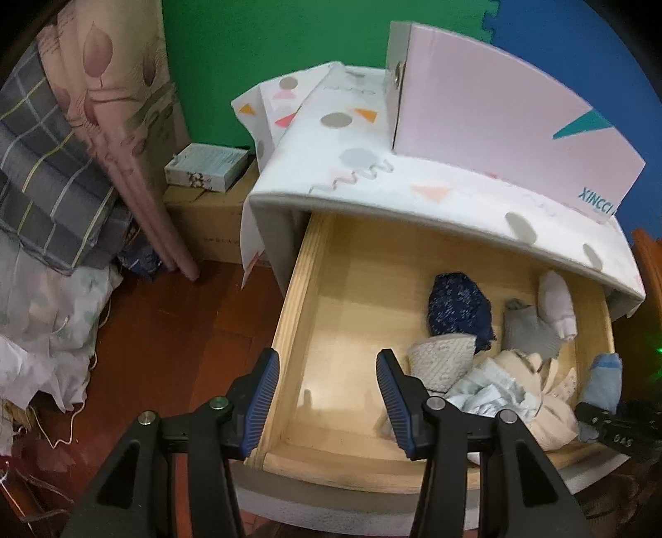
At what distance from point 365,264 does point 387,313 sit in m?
0.066

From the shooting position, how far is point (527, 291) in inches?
10.88

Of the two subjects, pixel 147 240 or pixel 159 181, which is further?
pixel 147 240

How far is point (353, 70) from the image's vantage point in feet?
0.987

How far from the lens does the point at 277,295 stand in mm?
633

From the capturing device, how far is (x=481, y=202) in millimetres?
161

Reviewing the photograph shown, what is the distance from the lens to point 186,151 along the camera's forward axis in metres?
0.509

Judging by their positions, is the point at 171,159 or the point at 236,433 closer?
the point at 236,433

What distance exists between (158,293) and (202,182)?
368 millimetres

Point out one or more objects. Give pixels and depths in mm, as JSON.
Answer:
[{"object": "drawer", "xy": [290, 331], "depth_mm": 186}]

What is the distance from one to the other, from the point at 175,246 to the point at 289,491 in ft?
1.804

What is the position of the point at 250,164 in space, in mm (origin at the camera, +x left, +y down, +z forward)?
(189, -299, 558)

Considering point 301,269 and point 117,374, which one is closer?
point 301,269

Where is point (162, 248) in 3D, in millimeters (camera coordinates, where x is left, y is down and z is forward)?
(423, -94, 554)

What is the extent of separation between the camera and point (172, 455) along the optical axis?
2.52 inches

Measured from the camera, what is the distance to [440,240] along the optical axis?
0.316 metres

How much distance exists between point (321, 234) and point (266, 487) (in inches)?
8.29

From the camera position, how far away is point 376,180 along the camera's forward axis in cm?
16.9
